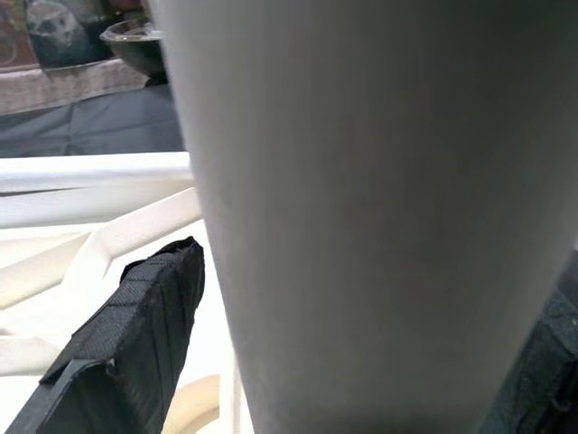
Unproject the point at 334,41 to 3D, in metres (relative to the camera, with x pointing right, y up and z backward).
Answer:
(0.004, 0.017, -0.035)

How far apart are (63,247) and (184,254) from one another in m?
0.188

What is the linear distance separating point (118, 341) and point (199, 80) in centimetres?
4.4

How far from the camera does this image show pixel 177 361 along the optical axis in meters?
0.080

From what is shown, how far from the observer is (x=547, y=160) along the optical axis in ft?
0.134

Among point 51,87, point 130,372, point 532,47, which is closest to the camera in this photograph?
point 532,47

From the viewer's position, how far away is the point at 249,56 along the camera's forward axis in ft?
0.148

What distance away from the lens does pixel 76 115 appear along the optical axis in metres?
0.467

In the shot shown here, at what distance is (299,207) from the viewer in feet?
0.171

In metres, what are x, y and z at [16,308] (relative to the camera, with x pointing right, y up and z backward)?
(-0.155, -0.054, -0.205)

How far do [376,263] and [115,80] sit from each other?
628mm

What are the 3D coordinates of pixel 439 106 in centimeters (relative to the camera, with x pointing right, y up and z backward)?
(1.5, 1.1, -3.6)

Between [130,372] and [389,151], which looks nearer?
[389,151]

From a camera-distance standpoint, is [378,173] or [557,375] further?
[557,375]

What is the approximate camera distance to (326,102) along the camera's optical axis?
0.127 ft

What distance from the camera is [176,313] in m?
0.079

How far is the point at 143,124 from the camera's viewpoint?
0.427 m

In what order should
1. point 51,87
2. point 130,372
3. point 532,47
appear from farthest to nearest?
point 51,87
point 130,372
point 532,47

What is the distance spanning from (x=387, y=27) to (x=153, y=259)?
7.3 centimetres

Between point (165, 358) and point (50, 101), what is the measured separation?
1.911 feet

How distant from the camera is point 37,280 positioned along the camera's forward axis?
224 mm

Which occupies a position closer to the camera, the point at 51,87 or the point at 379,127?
the point at 379,127
